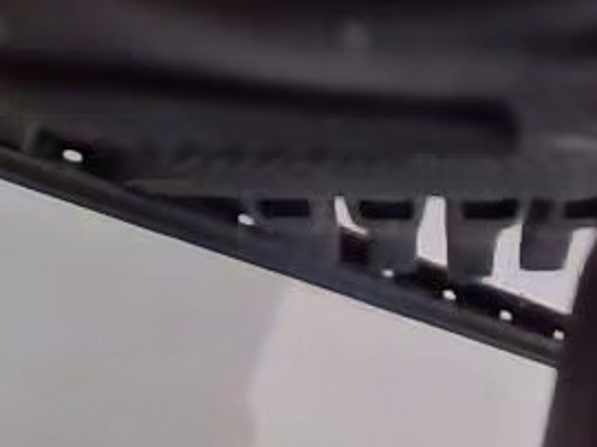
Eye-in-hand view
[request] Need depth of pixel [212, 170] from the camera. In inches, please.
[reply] 3.1 in.
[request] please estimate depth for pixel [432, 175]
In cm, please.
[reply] 7.0 cm.
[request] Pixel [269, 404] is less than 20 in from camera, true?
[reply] No.
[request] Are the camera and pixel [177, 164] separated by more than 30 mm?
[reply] Yes.
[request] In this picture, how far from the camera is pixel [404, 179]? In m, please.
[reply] 0.073 m.
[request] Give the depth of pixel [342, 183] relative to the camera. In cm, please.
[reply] 7.8 cm.
